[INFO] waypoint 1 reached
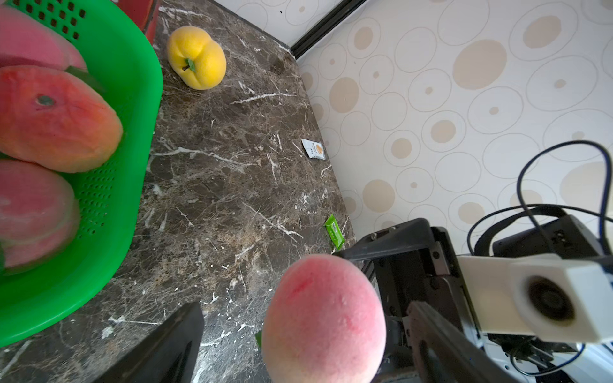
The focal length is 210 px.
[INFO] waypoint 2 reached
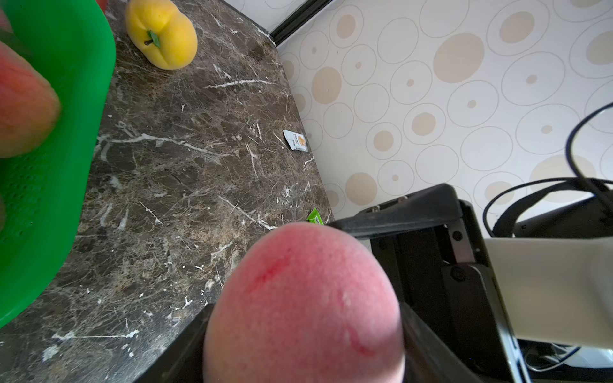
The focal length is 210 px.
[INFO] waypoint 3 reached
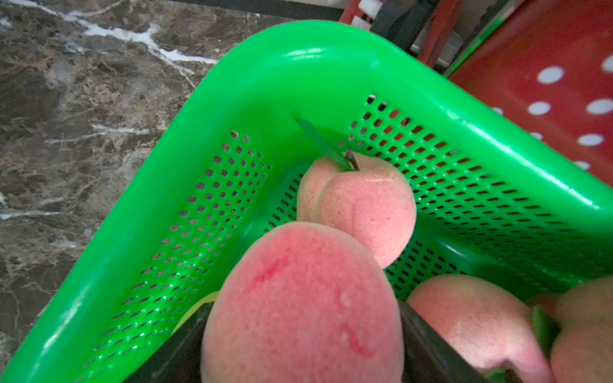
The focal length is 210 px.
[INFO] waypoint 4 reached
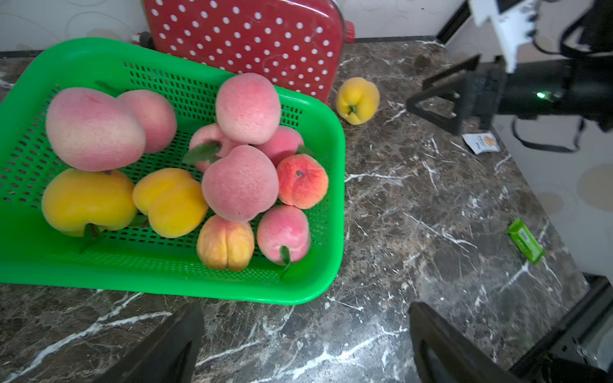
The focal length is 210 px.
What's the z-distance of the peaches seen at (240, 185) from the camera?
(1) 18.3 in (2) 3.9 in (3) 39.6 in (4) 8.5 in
(4)

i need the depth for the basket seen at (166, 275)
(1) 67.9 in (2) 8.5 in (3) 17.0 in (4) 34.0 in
(2)

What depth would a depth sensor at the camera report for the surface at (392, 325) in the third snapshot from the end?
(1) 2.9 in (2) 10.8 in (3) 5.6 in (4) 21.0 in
(1)

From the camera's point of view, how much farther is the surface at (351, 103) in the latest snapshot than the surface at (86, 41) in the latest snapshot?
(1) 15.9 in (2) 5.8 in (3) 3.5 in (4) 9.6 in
(2)

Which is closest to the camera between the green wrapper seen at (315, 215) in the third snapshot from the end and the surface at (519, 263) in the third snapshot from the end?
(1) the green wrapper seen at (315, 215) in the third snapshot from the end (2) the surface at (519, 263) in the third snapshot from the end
(2)

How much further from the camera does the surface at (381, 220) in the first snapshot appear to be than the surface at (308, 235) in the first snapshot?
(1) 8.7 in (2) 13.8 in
(1)

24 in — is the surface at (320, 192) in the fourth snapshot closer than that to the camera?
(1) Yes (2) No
(1)

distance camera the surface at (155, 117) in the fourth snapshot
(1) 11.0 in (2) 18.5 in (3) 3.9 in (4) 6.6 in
(1)

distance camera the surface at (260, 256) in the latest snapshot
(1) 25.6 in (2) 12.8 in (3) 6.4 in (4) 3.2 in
(2)

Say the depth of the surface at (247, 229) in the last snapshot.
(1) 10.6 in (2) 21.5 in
(1)

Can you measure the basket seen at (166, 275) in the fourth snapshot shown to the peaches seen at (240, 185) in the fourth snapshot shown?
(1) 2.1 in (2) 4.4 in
(2)

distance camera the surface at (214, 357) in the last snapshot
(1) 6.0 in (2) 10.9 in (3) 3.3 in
(2)

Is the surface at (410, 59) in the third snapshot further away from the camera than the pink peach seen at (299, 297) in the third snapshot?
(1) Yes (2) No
(1)

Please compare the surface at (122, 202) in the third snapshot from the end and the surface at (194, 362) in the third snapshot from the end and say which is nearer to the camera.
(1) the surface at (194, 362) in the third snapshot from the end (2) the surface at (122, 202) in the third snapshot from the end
(1)

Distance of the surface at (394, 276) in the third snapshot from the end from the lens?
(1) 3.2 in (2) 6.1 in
(2)

